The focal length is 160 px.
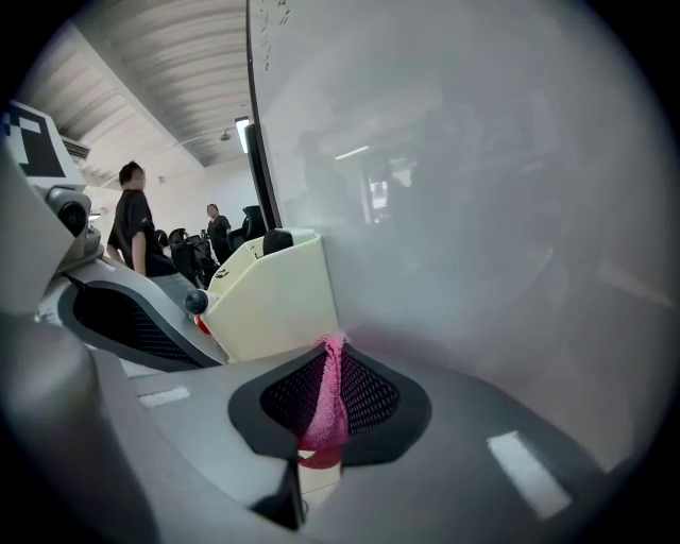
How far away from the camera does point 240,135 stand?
168.5 centimetres

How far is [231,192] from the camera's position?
114.40 inches

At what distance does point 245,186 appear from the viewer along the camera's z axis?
2970mm

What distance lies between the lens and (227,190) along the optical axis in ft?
9.430

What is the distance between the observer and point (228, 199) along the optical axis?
2.921 meters

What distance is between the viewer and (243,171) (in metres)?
2.884

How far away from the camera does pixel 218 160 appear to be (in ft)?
8.611

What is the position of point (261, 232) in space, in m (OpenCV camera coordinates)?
(-0.402, -0.200, 0.819)

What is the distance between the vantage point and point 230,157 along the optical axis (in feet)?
8.754

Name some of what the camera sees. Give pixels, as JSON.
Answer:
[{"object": "cloth", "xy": [328, 394]}]

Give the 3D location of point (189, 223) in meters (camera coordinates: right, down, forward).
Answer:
(-3.212, -0.998, 2.741)
